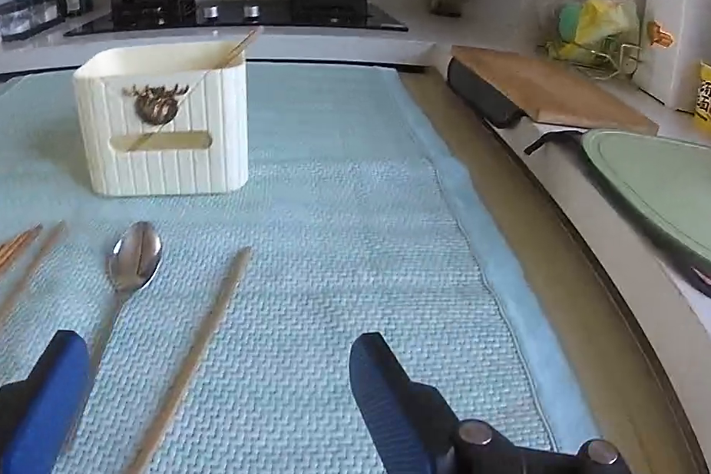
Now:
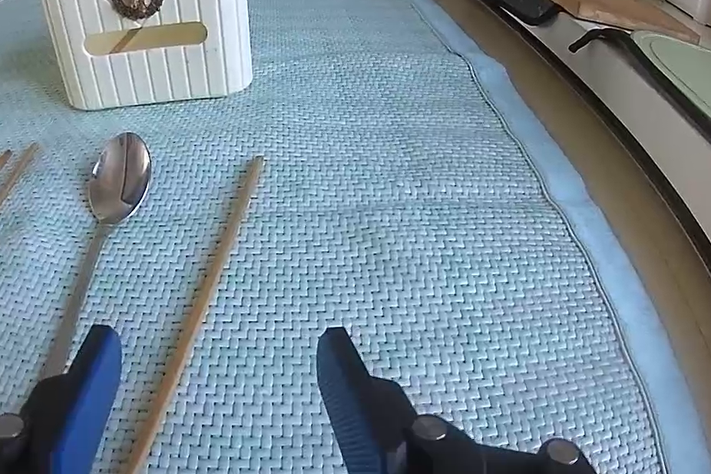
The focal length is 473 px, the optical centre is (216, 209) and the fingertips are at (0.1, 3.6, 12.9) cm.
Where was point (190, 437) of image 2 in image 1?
[183, 450]
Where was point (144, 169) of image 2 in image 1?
[156, 252]
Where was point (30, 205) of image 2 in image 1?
[60, 273]
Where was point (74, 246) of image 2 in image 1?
[98, 309]
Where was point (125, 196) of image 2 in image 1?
[140, 272]
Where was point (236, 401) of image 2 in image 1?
[218, 428]
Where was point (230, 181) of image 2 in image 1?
[224, 266]
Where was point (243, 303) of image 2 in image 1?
[227, 358]
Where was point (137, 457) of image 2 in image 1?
[141, 462]
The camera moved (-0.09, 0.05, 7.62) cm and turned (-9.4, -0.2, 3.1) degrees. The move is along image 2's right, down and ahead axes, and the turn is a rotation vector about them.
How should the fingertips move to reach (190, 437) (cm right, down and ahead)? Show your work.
Same point in image 1: (183, 450)
Lens distortion: too large to triangulate
Estimated depth ≈ 17.2 cm
Right of the camera ≈ -1.0 cm
Down from the camera ≈ 9.0 cm
Offset = (right, down, depth) - fingertips = (-1.0, 9.0, 17.2) - (0.1, 3.6, 12.9) = (-1.1, 5.4, 4.3) cm
Between the fingers? no
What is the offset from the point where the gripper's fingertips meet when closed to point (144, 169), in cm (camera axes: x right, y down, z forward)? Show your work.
Same point in image 1: (156, 252)
Lens distortion: small
Without the rotation = (156, 252) rotated by (9.4, 0.2, -3.1) degrees = (158, 177)
Parallax in x = 158 - 144 = 14 px
Pixels from centre = 158 - 216 = -58 px
Depth = (focal length × move right - pixels from centre × move ahead) / parallax = (473 × (-0.09) - (-58) × 7.62) / 14 = (-42.57 - (-441.96)) / 14 = 399.39 / 14 = 28.5 cm
Right of the camera = (x - centre x) × depth / focal length = (144 - 216) × 28.5 / 473 = -4.3 cm
Down from the camera = (y - centre y) × depth / focal length = (169 - 209) × 28.5 / 473 = -2.4 cm
Offset = (right, down, depth) - fingertips = (-4.3, -2.4, 28.5) - (0.1, 3.6, 12.9) = (-4.4, -6.0, 15.6) cm
Between the fingers? no
